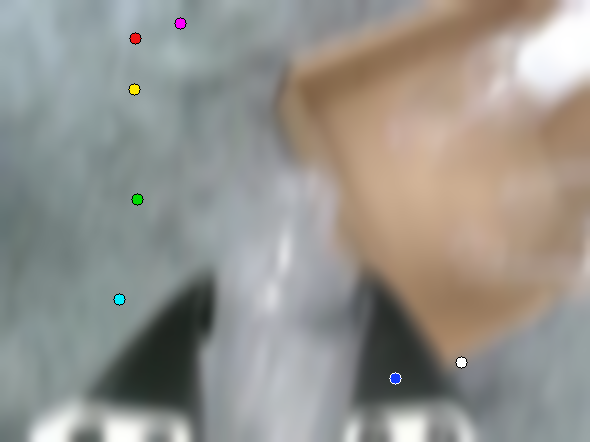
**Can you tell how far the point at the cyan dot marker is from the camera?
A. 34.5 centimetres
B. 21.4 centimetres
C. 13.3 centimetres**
B

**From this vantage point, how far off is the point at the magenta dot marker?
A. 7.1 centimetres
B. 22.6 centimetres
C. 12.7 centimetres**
B

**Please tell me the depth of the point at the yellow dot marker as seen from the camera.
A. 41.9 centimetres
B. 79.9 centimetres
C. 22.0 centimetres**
C

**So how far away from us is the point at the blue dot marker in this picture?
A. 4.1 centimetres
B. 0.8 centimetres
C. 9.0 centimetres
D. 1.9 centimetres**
C

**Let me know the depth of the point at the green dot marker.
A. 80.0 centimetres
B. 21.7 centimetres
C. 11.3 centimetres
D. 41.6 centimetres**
B

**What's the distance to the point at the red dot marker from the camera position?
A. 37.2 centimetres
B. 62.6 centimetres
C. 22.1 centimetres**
C

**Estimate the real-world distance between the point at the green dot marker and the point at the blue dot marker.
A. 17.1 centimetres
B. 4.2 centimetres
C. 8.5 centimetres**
A

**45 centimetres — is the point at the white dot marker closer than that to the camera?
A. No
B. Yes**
B

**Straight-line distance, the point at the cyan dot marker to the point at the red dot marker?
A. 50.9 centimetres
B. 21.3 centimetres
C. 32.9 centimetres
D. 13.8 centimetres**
D

